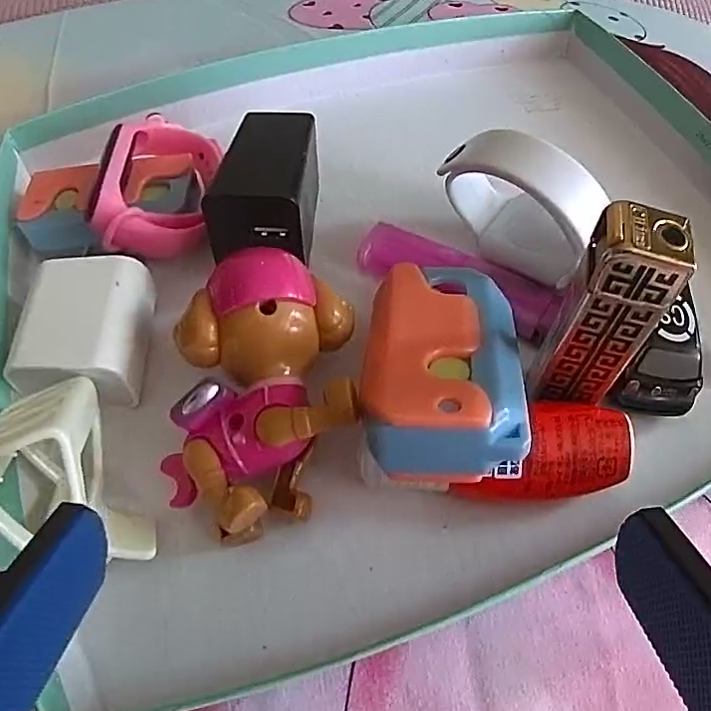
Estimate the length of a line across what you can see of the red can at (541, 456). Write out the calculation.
Physical span ≈ 2.7 cm
Edge pixels: (541, 402), (541, 501)
Span in the image = 501 - 402 = 99 px
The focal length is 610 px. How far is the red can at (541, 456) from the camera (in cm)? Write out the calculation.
Depth = focal length × physical span / span in the image = 610 × 2.7 / 99 = 16.6 cm
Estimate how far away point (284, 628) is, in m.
0.147
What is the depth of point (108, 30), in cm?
32.6
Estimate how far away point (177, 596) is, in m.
0.151
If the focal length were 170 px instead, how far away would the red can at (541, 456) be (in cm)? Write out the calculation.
Depth = focal length × physical span / span in the image = 170 × 2.7 / 99 = 4.6 cm
